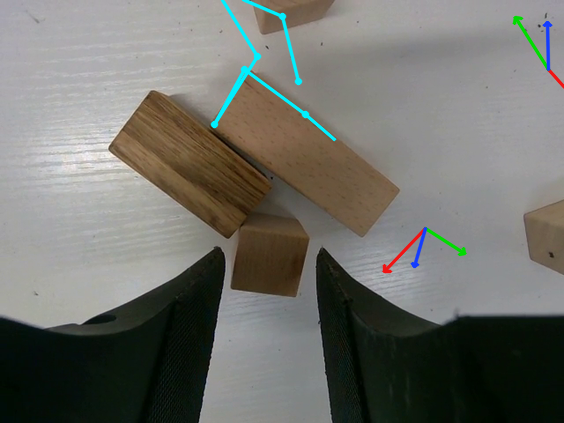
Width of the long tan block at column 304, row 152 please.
roughly 3.0 cm
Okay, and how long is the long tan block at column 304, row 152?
roughly 8.8 cm
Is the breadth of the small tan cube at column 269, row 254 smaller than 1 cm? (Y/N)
N
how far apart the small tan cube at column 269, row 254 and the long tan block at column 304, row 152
roughly 4.8 cm
